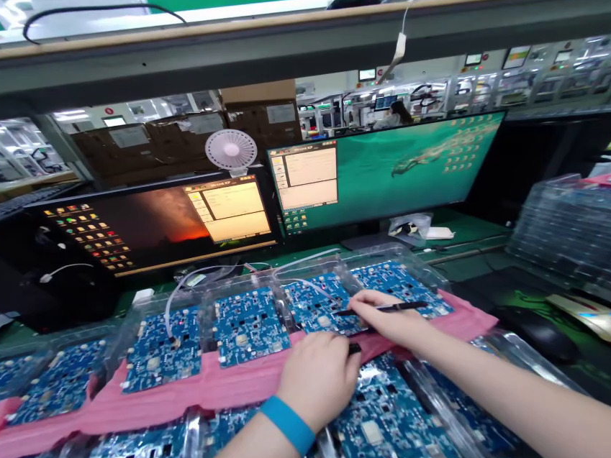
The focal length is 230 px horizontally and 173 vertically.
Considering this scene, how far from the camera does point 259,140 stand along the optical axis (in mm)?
786

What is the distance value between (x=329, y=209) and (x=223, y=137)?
33.1 cm

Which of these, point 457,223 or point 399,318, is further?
point 457,223

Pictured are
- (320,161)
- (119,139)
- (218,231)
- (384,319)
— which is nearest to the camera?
(384,319)

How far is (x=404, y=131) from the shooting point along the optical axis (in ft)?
1.622

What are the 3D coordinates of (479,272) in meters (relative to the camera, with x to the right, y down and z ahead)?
(0.404, 0.133, 0.604)

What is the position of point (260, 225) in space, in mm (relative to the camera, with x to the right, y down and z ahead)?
(-116, -13, 559)

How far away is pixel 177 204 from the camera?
0.450 metres

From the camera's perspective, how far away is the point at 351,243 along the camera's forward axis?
2.283 feet

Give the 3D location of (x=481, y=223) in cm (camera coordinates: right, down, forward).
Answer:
(54.8, -2.7, 79.4)

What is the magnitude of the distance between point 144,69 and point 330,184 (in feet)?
1.436

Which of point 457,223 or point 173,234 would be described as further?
point 457,223

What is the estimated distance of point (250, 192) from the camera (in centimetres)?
48.5

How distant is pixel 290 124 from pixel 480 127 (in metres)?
0.552

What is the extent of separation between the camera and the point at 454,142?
55.4cm

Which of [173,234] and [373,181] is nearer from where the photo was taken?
[173,234]

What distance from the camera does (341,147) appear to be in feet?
1.578

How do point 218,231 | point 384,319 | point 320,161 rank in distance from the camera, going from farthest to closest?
1. point 218,231
2. point 320,161
3. point 384,319

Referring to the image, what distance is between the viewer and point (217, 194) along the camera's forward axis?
1.515 feet

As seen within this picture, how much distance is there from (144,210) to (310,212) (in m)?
0.376

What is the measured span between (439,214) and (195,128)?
0.928 meters

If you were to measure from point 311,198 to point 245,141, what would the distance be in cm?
22.6

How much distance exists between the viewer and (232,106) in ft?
2.331
